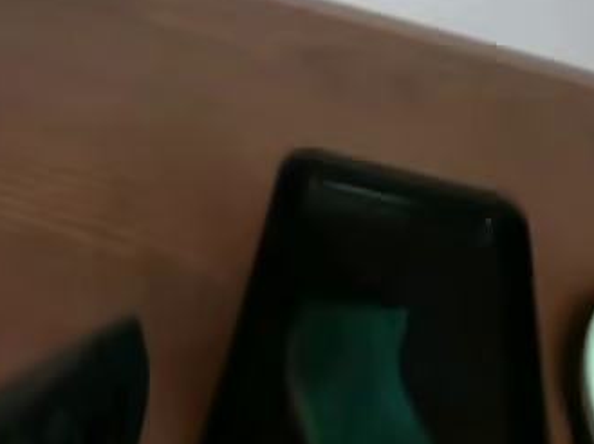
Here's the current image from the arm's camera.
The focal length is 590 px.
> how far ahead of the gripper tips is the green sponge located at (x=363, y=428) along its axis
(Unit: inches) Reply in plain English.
Projected onto the approach axis, the distance from the fingertips to the green sponge located at (x=363, y=428) comes to 6.2 inches.
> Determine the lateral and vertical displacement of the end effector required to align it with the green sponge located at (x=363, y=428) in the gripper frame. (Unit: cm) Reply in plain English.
Aligning the claw with the green sponge located at (x=363, y=428) in the end effector's frame takes 1.2 centimetres to the left and 22.6 centimetres down.
